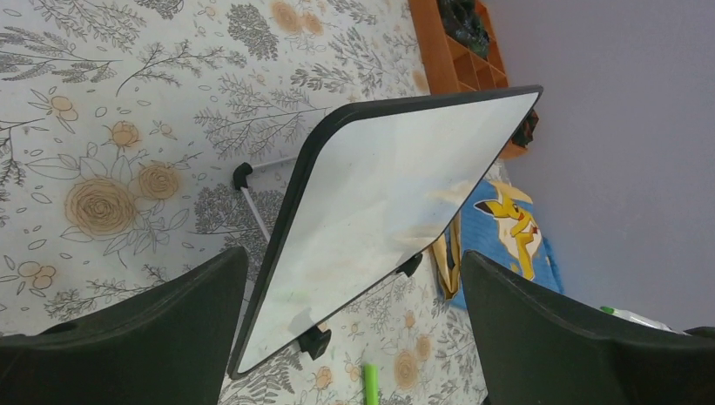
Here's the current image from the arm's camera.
Seen from the camera, the spot at column 517, row 331 lies at a depth of 94 millimetres.
Seen from the camera, the spot at column 393, row 238 lies at a depth of 302 millimetres.
Seen from the camera, the spot at column 244, row 30 lies at a depth of 370 millimetres.
